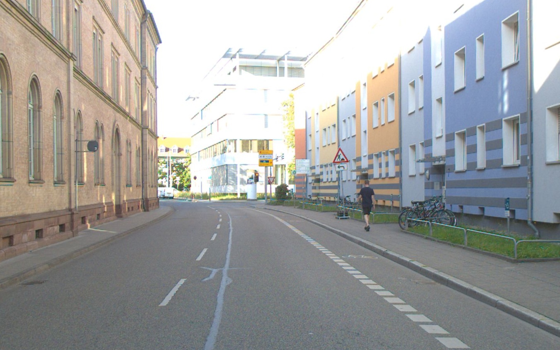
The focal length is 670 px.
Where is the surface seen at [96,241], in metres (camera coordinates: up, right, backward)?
(-1.96, -5.68, -20.84)

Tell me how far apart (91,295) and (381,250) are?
8815mm

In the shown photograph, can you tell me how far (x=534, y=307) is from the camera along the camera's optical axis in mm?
8826

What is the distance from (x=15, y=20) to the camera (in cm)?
1705

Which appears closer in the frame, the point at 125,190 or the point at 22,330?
the point at 22,330

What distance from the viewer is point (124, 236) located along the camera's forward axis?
24.1 m

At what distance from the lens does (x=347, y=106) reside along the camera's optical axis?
46.3 meters

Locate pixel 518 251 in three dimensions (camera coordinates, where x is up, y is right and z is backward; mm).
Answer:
(-1499, 4870, -13512)

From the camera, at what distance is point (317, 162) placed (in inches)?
2255

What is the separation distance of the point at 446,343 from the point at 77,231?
61.1 ft

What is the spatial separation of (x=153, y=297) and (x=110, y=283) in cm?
217

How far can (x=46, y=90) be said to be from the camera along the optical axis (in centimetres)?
2004

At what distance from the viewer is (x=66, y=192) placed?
22568 millimetres

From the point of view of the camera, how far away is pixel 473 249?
15.8 meters

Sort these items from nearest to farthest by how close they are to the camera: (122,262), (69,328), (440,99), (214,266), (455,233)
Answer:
(69,328) < (214,266) < (122,262) < (455,233) < (440,99)

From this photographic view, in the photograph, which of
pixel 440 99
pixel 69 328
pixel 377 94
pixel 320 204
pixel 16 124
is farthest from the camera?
pixel 320 204

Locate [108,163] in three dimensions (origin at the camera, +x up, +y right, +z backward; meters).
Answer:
(0.53, -8.48, -33.34)

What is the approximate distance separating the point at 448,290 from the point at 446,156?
15342mm

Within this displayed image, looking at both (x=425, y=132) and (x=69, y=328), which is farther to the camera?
(x=425, y=132)

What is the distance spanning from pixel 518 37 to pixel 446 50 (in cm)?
587

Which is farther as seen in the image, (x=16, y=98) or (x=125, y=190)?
(x=125, y=190)

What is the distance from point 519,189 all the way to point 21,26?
45.8 ft

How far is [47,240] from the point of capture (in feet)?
63.3
